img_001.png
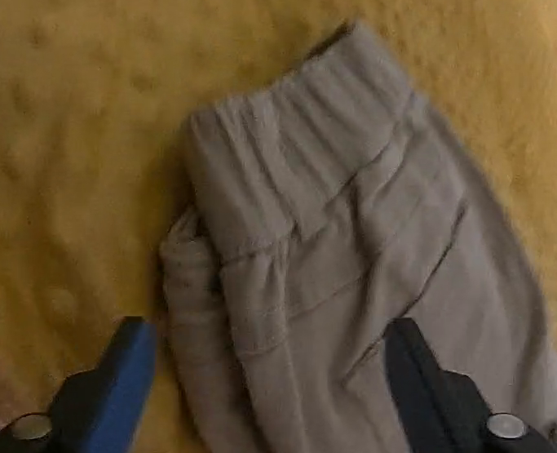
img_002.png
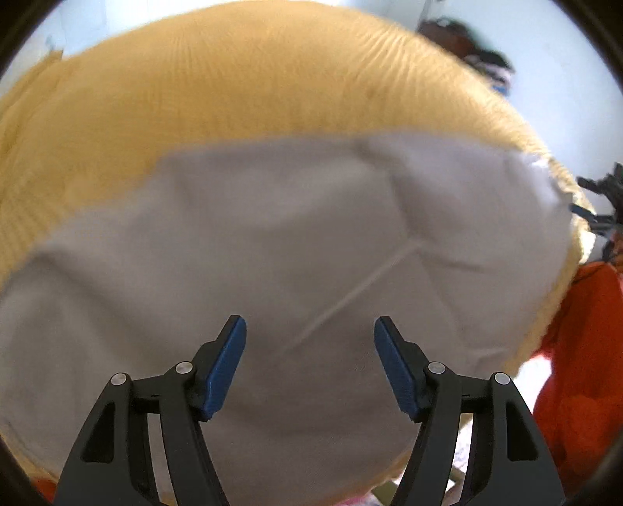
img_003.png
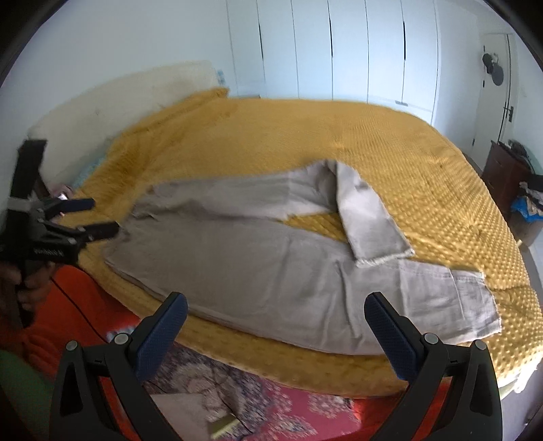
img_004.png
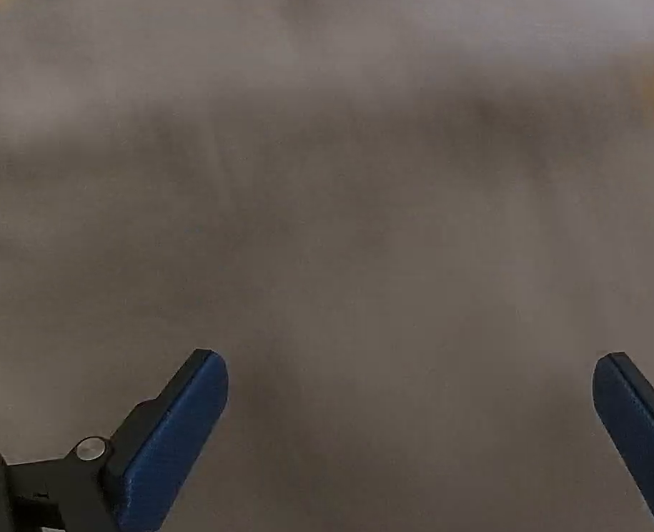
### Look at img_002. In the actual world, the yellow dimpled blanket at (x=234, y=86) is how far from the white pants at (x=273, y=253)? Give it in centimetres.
Straight line: 25.5 centimetres.

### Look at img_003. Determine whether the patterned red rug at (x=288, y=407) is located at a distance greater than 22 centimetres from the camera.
Yes

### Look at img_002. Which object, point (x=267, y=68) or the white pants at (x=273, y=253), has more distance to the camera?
Point (x=267, y=68) sits farther back.

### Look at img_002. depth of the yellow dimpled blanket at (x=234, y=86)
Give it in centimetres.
It's about 25.4 centimetres away.

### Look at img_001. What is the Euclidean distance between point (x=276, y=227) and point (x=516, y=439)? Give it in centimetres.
I get 13.0 centimetres.

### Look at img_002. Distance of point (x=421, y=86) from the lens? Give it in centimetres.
That's 31.5 centimetres.

